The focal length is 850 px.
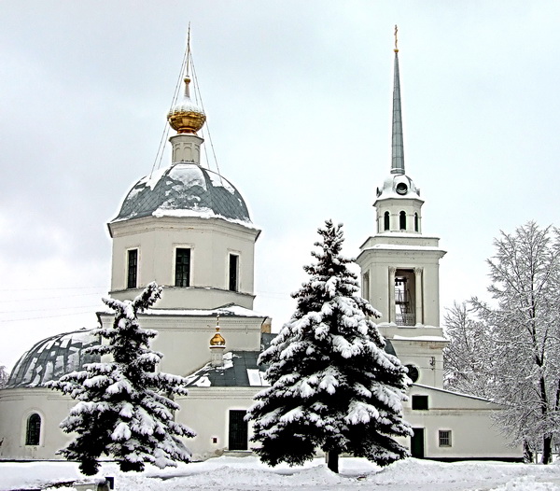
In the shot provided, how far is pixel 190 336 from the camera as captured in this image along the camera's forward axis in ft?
98.9

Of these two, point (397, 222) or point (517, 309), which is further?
point (397, 222)

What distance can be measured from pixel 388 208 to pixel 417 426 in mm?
9242

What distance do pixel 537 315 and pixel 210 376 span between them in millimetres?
10883

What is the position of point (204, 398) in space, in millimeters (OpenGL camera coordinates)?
(-2485, -5047, -28016)

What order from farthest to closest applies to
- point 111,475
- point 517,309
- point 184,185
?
point 184,185 > point 517,309 > point 111,475

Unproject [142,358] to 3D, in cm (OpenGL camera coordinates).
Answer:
(-324, -267, -1994)

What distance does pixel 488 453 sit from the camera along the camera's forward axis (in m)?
29.6

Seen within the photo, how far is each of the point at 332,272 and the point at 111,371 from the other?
5.85 m

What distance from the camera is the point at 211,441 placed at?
91.1 ft

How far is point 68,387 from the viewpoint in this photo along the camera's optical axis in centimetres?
1972

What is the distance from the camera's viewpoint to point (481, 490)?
14.8 m

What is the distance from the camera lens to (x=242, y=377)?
28719 mm

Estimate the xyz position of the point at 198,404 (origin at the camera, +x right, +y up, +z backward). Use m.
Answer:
(-2.69, -5.25, -27.94)

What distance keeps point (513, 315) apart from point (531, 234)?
2.90 m

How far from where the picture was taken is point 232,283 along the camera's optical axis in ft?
104

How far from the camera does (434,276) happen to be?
3394cm

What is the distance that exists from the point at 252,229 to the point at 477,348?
14.0m

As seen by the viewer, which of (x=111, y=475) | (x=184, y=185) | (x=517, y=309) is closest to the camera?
(x=111, y=475)

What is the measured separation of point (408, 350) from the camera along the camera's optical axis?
33.2 m

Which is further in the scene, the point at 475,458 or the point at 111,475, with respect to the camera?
the point at 475,458

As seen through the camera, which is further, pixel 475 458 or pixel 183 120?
pixel 183 120

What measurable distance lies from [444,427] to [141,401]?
13.8 m
